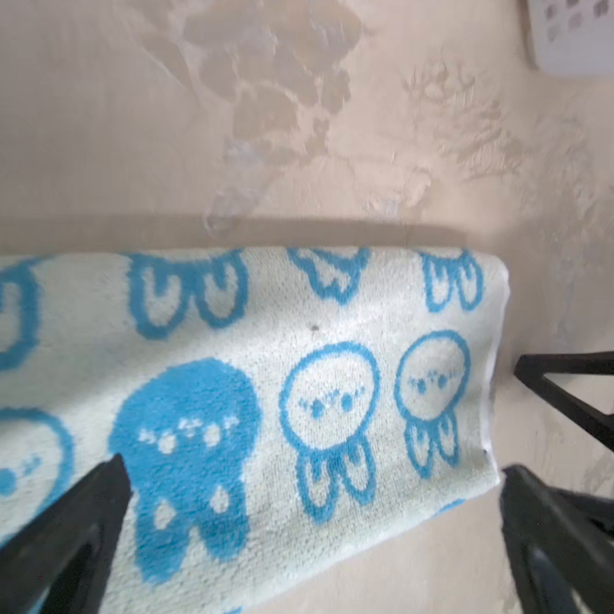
If the gripper moves 2.7 centimeters in the direction it points, is it still short of the white towel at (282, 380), or not?

yes

What's the sideways correction so the jaws line up with the white towel, in centimetres? Tell me briefly.

It's 1.1 centimeters to the left.

